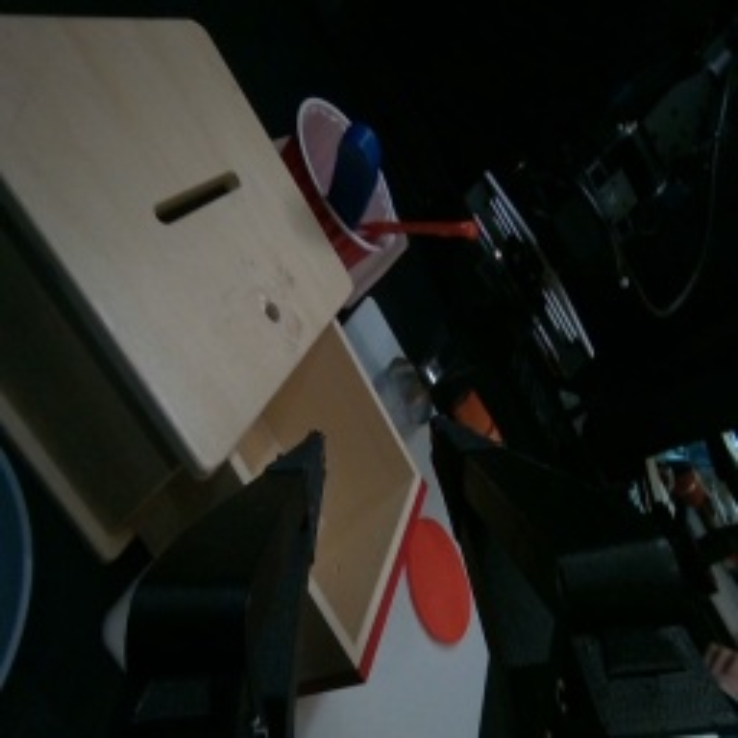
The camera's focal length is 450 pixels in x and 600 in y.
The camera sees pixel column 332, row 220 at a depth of 30.1 centimetres.
